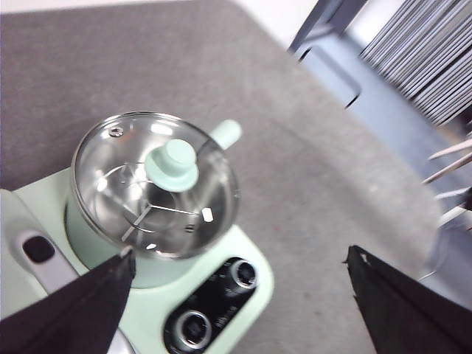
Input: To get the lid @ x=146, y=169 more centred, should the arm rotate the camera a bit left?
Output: yes
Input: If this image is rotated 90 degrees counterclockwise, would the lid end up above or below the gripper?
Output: below
